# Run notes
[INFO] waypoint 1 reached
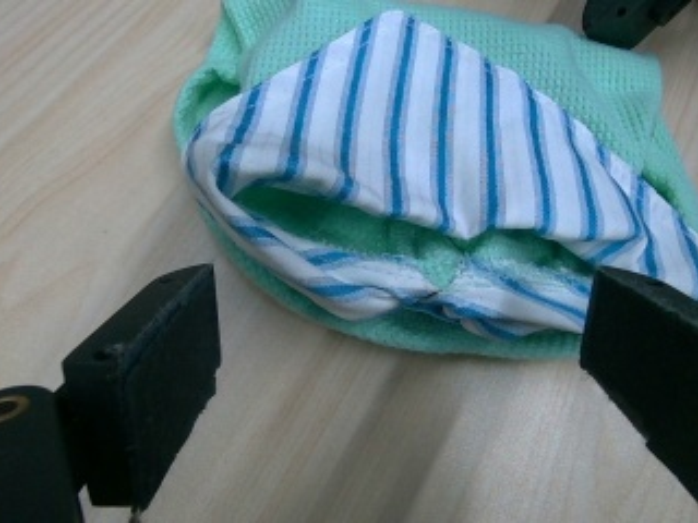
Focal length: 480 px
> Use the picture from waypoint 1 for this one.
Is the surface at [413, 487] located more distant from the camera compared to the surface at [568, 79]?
no
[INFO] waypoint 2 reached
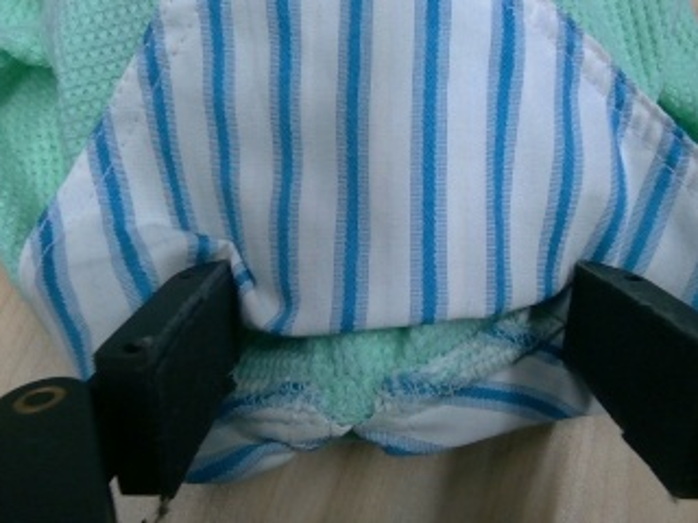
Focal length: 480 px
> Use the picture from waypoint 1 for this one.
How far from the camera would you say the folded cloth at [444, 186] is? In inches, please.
5.0 inches
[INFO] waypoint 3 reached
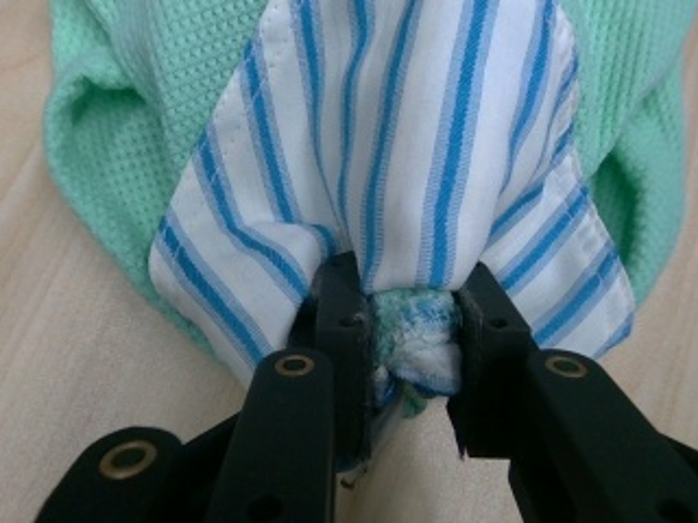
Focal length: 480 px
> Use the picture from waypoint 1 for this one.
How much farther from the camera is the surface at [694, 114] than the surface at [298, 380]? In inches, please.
1.7 inches
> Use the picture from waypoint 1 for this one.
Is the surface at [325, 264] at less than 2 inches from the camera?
no
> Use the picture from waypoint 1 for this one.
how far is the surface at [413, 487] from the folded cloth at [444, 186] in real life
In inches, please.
3.3 inches
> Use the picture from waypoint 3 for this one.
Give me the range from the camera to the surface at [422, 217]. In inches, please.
3.1 inches
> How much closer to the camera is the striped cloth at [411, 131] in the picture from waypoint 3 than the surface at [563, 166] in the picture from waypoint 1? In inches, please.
2.2 inches
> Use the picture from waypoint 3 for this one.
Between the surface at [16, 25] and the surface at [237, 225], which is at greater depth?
the surface at [16, 25]
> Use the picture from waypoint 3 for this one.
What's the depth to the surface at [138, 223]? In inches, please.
3.8 inches
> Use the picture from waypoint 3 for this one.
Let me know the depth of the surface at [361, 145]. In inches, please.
3.2 inches
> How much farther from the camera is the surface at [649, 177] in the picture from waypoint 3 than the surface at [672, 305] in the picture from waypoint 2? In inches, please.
1.1 inches
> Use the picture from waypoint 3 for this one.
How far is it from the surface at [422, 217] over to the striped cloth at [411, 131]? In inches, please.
0.5 inches
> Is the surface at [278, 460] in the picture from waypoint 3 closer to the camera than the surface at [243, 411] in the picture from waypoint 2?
yes
